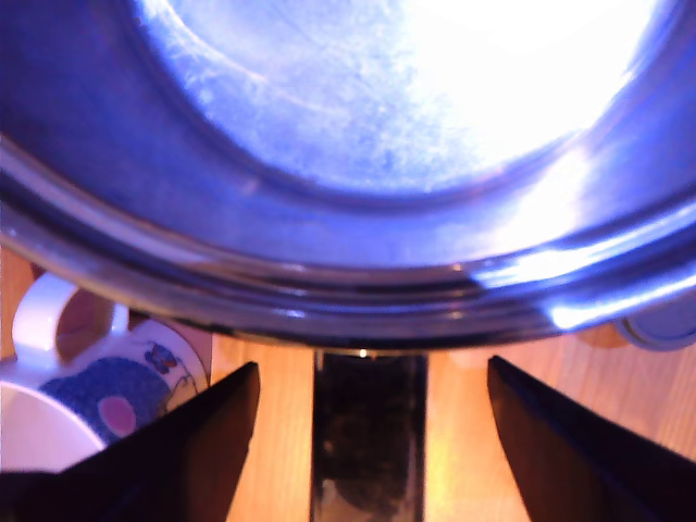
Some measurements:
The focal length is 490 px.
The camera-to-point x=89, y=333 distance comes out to 19 centimeters.
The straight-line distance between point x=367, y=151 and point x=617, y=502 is 15 centimeters.
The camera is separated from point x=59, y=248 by 9 centimeters.
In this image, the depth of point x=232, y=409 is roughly 11 centimeters.
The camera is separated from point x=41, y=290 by 17 centimeters.
